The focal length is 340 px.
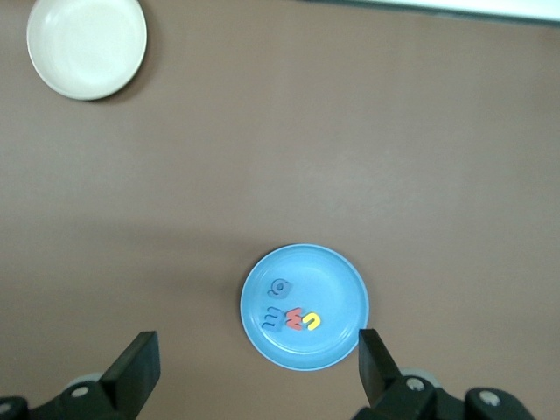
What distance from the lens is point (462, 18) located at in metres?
0.53

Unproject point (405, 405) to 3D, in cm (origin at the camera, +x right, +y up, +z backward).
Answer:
(3.5, -5.5, -9.5)

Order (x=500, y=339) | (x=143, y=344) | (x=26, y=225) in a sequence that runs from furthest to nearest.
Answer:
1. (x=26, y=225)
2. (x=500, y=339)
3. (x=143, y=344)

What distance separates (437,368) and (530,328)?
0.514ft

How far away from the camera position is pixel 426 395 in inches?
3.89

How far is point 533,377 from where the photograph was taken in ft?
1.72

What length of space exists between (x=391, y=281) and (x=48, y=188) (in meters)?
0.59

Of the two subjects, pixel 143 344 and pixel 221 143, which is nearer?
pixel 143 344

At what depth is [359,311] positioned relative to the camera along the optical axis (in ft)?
1.72

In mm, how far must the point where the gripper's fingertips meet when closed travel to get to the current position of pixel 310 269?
379

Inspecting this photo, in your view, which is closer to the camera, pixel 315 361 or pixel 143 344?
pixel 143 344

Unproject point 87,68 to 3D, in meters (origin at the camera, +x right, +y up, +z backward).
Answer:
(-0.324, 0.237, -0.557)

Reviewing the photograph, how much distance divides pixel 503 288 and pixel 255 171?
0.43 m

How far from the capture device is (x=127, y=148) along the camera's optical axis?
0.56m

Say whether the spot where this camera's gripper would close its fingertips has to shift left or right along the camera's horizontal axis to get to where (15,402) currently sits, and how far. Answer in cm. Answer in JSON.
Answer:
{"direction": "left", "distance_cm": 6.7}

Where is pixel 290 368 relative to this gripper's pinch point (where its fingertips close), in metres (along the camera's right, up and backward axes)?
(0.025, -0.184, -0.358)

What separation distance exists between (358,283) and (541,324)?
0.29 m

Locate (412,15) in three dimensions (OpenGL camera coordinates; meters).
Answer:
(0.209, 0.314, -0.536)

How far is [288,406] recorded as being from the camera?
21.45 inches

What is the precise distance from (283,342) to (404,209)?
285 mm

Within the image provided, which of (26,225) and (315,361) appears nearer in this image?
(315,361)

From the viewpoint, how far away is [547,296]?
1.716ft

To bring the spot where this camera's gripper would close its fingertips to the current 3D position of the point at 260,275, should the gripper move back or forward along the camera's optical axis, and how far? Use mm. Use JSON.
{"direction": "forward", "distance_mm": 372}

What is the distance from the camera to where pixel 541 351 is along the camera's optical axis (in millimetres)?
523

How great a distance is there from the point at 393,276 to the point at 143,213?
1.376 feet

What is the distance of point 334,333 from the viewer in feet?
1.75

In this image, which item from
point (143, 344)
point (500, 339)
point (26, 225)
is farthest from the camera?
point (26, 225)
